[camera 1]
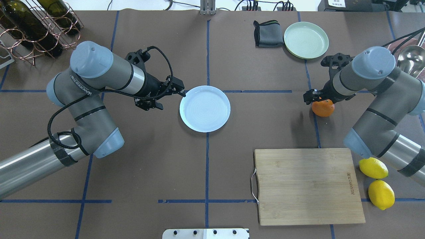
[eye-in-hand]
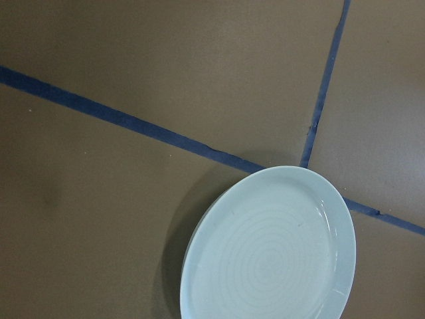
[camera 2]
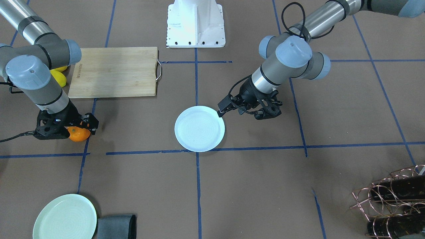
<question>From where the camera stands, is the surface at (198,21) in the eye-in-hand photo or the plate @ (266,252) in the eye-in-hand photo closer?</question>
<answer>the surface at (198,21) in the eye-in-hand photo</answer>
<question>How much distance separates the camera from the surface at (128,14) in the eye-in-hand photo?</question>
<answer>roughly 21.4cm</answer>
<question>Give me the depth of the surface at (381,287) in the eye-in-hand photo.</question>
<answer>roughly 36.1cm</answer>
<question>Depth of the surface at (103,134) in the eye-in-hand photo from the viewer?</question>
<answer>roughly 21.1cm</answer>
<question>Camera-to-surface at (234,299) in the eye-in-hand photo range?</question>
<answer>roughly 26.4cm</answer>
